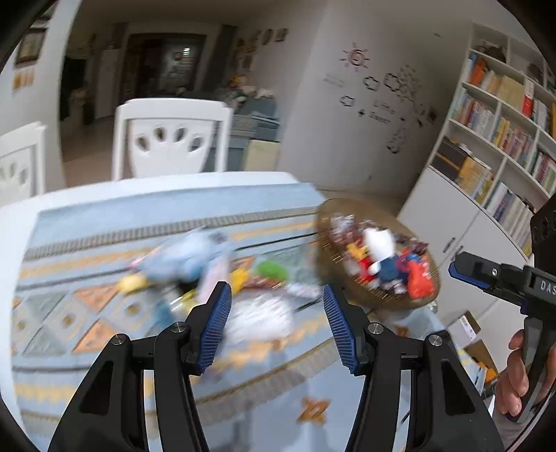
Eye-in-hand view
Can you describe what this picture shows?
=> A black gripper reaches over a patterned tabletop with a pile of colourful items and a filled round brown container, with white chairs and shelving around it.
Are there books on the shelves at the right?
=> Yes, there are.
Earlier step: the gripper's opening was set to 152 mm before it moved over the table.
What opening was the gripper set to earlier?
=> The gripper's opening was set to 152 mm.
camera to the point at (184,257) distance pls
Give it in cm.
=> 22.2 cm from the camera.
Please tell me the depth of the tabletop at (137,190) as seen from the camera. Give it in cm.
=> The depth is 37.8 cm.
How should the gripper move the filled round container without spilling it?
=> Grip it firmly by the rim, keep it level and move it slowly.
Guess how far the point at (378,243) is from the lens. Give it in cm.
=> Roughly 26.6 cm.
